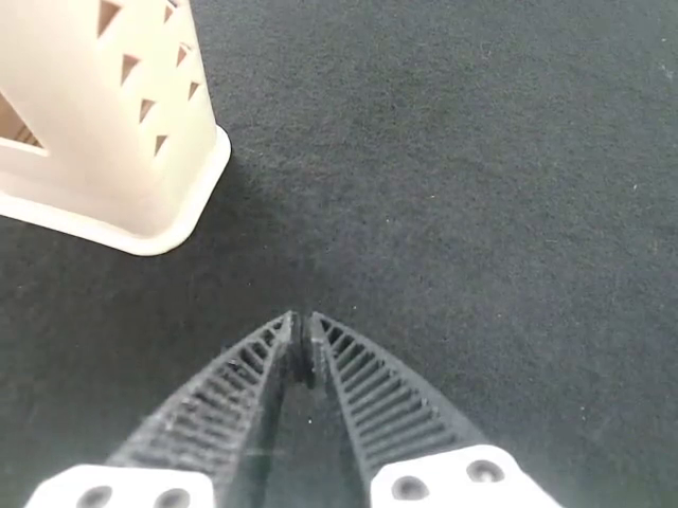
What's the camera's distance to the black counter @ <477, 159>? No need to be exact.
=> around 8 inches
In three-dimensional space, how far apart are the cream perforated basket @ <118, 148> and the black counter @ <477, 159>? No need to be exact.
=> around 6 inches
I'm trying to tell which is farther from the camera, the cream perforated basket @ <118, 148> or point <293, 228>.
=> point <293, 228>
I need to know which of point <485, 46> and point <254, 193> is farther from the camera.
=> point <485, 46>
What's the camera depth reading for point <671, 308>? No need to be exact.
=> around 7 inches
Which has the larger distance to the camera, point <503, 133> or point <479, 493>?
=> point <503, 133>
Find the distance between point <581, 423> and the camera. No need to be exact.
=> around 6 inches
